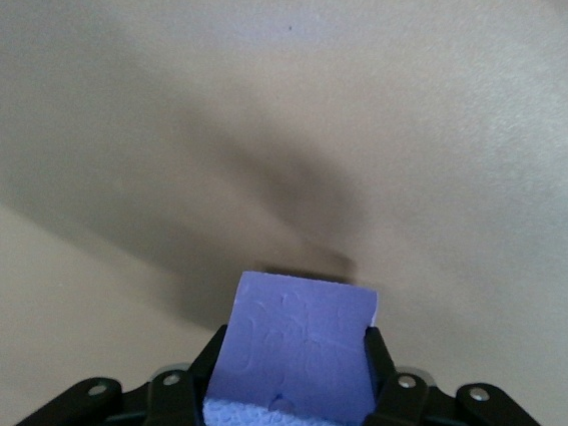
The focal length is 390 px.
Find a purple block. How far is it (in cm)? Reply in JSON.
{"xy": [293, 352], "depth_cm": 13.3}
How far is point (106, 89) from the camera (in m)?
0.14
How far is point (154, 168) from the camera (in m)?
0.16
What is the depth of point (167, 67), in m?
0.14
